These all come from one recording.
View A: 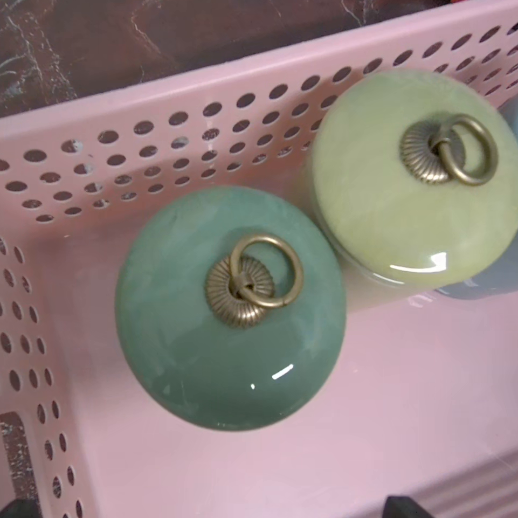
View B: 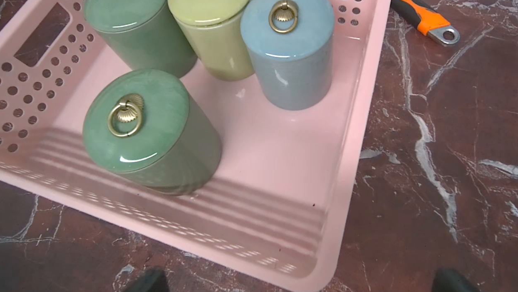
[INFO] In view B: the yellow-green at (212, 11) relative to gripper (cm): 7.5 to the left / 6.0 up / 19.2 forward
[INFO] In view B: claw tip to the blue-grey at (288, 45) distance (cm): 16.4
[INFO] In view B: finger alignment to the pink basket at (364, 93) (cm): 4.7 to the right / 1.4 up
